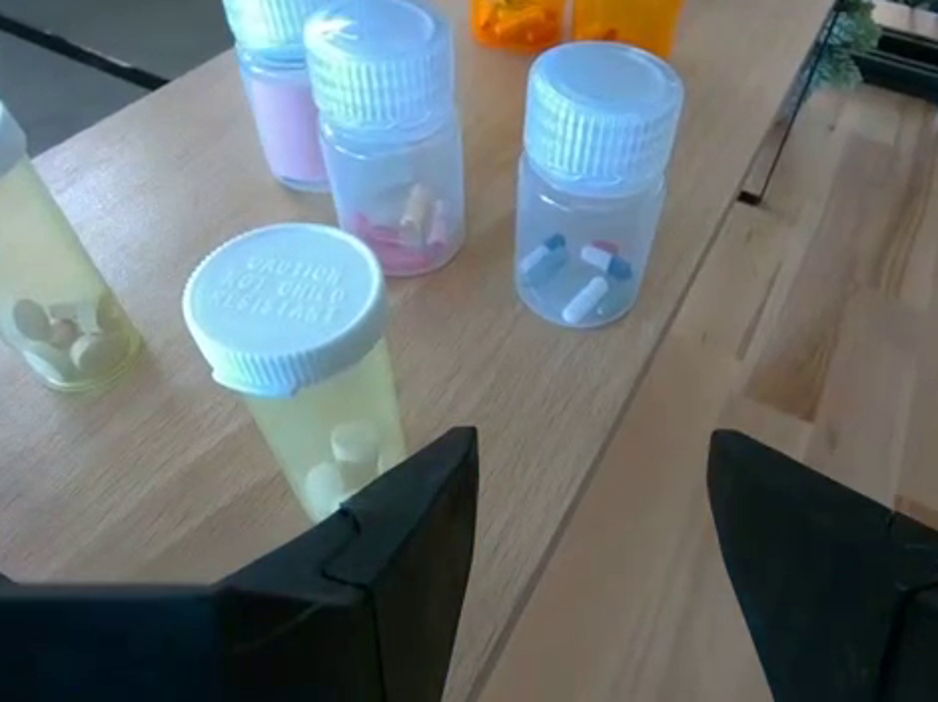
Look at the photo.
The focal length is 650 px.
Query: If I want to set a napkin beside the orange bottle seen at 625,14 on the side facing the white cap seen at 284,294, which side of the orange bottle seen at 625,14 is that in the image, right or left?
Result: left
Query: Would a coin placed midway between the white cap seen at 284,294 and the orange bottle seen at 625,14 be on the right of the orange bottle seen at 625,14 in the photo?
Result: no
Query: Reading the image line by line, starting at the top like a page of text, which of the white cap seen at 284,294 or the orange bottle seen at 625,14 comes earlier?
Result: the orange bottle
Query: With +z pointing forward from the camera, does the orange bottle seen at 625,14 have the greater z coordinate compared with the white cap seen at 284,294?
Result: yes
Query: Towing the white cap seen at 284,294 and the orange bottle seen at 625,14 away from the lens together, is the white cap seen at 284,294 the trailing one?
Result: yes
